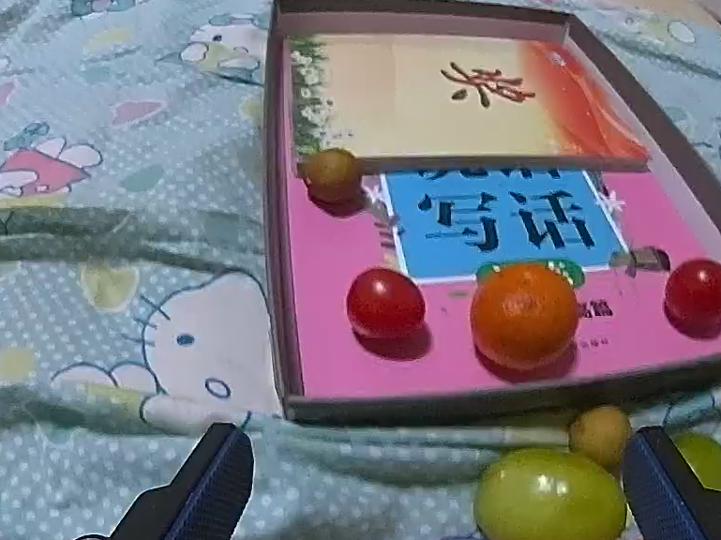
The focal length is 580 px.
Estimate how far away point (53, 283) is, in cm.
20.9
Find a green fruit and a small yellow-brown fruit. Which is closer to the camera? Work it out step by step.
Green fruit: at (548, 502), depth ≈ 16.9 cm
Small yellow-brown fruit: at (331, 170), depth ≈ 24.9 cm
Compare the depths: 16.9 < 24.9
Answer: green fruit
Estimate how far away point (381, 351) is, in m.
0.21
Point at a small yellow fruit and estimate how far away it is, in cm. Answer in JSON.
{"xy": [598, 430], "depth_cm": 19.0}
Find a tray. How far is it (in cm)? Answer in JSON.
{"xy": [698, 172], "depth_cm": 29.6}
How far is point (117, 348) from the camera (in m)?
0.20
